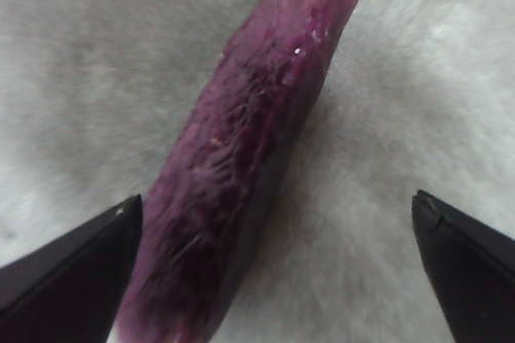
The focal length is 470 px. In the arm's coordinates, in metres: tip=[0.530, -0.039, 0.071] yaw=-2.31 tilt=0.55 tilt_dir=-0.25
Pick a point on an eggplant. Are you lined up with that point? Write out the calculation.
Eggplant: at (250, 145)
Spot straight below the gripper: (314, 199)
Gap right in the picture ≈ -0.013 m
Gap up in the picture ≈ 0.019 m
Picture right, in the arm's axes = (cos(yaw), sin(yaw)) = (cos(-2.31), sin(-2.31)) = (-0.674, -0.739)
Picture up, in the arm's axes = (-sin(yaw), cos(yaw)) = (0.739, -0.674)
Move = gap right * picture right + gap up * picture up = -0.013 * (-0.674, -0.739) + 0.019 * (0.739, -0.674) = (0.023, -0.003) m
Goal = tip + move = (0.530, -0.039) + (0.023, -0.003) = (0.553, -0.042) m
Length of the move = sqrt(0.023^2 + (-0.003)^2) = 0.023 m
Lined up (within 0.02 m)? 0.023 >= 0.02, so no
